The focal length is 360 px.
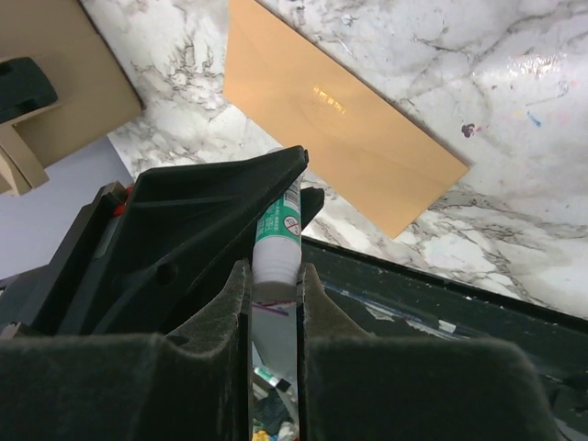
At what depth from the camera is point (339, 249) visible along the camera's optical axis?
401mm

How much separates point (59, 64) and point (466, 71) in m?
0.44

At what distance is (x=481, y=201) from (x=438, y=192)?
30mm

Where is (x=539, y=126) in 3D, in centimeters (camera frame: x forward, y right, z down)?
(19.7, 13.4, -5.4)

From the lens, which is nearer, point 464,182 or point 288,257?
point 288,257

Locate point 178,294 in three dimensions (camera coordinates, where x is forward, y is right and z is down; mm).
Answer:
(135, -44, 27)

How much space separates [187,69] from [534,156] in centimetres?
33.0

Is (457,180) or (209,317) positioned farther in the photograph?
(457,180)

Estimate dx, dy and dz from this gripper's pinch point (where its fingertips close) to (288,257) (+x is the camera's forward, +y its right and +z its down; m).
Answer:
(-0.009, 0.003, -0.006)

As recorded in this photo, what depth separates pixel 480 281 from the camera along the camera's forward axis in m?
0.29

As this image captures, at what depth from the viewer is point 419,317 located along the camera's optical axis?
371 millimetres

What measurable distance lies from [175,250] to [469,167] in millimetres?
197

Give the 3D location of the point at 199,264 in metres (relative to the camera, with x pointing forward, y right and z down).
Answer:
(0.140, -0.038, 0.016)

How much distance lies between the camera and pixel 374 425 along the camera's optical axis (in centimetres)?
2.9

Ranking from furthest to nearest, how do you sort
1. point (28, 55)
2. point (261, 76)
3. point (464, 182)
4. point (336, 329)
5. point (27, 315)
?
point (28, 55), point (261, 76), point (464, 182), point (27, 315), point (336, 329)

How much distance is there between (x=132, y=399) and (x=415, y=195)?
0.27 meters

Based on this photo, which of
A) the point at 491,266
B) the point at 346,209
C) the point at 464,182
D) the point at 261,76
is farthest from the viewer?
the point at 346,209

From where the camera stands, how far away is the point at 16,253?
0.65m

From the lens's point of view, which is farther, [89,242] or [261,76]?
[261,76]

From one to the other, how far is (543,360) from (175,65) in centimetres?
45.2

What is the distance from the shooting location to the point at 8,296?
148mm

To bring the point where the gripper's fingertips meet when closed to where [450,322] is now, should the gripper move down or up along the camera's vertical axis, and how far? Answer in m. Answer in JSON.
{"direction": "down", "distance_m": 0.076}

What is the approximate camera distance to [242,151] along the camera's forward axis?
40.5 centimetres

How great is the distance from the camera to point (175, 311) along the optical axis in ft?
0.46

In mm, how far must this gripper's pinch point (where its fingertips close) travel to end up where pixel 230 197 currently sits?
39

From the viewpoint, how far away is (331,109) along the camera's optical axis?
0.28 m

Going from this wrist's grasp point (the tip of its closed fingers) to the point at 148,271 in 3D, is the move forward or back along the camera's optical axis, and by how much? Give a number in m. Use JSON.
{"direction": "back", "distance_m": 0.021}
